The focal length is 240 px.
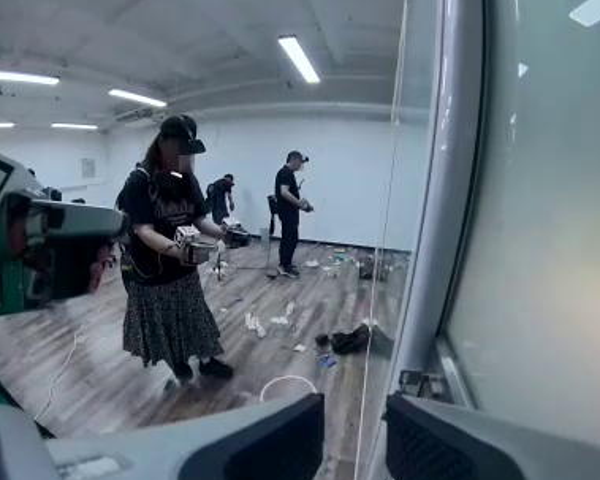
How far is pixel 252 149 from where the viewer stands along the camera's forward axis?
485.5 centimetres

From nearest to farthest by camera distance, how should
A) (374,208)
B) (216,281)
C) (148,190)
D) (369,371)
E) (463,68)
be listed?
(463,68) → (148,190) → (369,371) → (216,281) → (374,208)

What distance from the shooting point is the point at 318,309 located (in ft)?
7.914

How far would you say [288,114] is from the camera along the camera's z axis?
4.557m

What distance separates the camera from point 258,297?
2.688 meters

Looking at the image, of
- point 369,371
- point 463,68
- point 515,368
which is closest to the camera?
point 515,368

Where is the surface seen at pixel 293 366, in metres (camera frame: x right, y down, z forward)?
(-0.075, 0.907, 1.595)

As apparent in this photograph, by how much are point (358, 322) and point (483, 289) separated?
7.092 ft

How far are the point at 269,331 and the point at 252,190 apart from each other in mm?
3553

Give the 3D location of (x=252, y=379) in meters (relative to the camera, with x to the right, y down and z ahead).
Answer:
(-0.357, 0.924, 1.475)

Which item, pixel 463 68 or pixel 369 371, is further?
pixel 369 371

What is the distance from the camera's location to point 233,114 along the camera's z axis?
481.4 centimetres

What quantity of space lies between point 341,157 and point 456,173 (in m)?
4.601

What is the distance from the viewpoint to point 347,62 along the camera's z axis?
147.34 inches

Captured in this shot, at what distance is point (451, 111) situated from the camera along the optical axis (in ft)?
0.628

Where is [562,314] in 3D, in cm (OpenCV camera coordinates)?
(13.1, 3.4, 7.1)

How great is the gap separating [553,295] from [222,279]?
3.291 metres

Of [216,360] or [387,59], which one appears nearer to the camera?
[216,360]

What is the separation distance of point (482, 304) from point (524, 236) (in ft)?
0.243

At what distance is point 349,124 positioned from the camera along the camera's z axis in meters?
4.341

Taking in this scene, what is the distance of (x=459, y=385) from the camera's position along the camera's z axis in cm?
14.5

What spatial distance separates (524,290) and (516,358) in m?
0.046

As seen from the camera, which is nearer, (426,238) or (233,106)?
(426,238)
